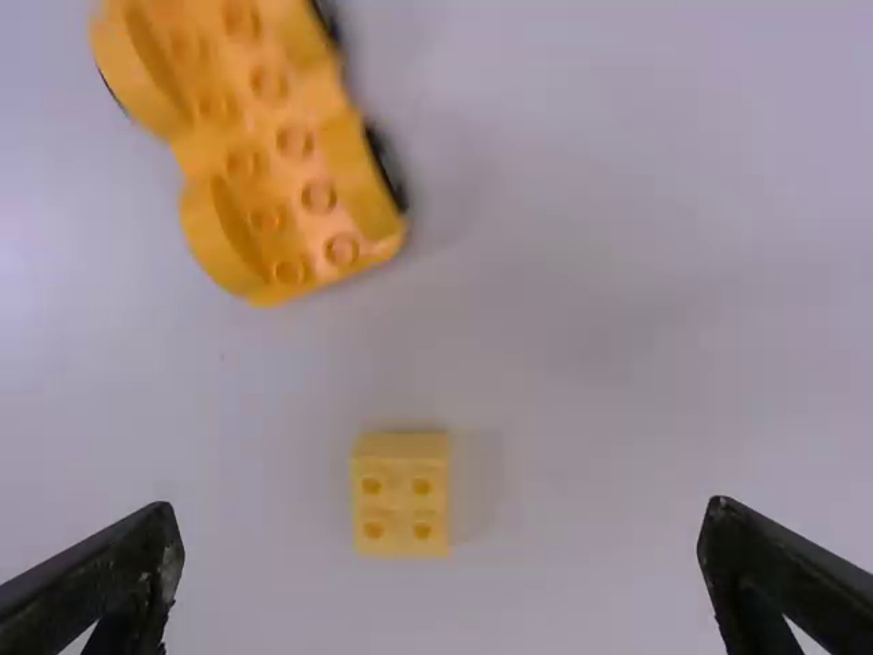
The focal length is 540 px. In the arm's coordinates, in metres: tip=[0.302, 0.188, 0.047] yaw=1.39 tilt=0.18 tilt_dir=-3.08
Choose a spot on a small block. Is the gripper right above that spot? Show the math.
Small block: pixel (398, 493)
Spot straight below the gripper: (453, 368)
Gap right in the picture ≈ -0.016 m
Gap up in the picture ≈ -0.034 m
Picture right, in the arm's axes = (cos(yaw), sin(yaw)) = (cos(1.39), sin(1.39)) = (0.180, 0.984)
Picture up, in the arm's axes = (-sin(yaw), cos(yaw)) = (-0.984, 0.180)
Move = gap right × picture right + gap up × picture up = -0.016 × (0.180, 0.984) + (-0.034) × (-0.984, 0.180) = (0.031, -0.022) m
Goal = tip + move = (0.302, 0.188) + (0.031, -0.022) = (0.333, 0.166) m
Distance to move = √(0.031² + (-0.022)²) = 0.038 m
Lined up (within 0.02 m)? 0.038 ≥ 0.02, so no
